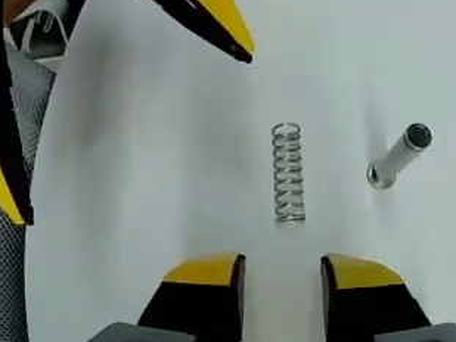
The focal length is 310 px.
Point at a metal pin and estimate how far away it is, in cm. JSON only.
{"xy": [413, 142], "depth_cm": 11.0}
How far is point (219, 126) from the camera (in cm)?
18.6
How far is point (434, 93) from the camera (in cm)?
19.3
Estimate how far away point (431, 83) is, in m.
0.197
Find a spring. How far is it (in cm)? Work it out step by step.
Location: (285, 134)
Edges: (286, 122), (290, 220)
Apparent size = √((290 − 286)² + (220 − 122)²) = 98 px
True size ≈ 5.7 cm
Distance = focal length × true size ÷ apparent size = 310 × 5.7 ÷ 98 = 18.0 cm
